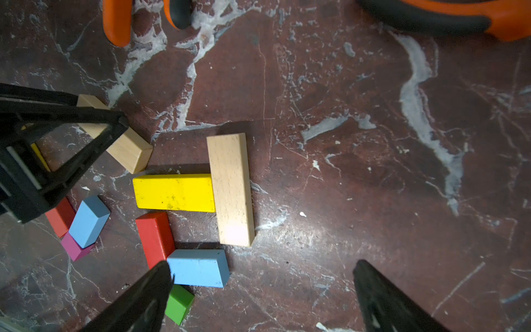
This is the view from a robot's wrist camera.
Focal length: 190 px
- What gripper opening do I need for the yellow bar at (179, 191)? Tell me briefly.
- Around 32 millimetres across.
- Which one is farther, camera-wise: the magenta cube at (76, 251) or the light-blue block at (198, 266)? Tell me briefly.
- Farther: the magenta cube
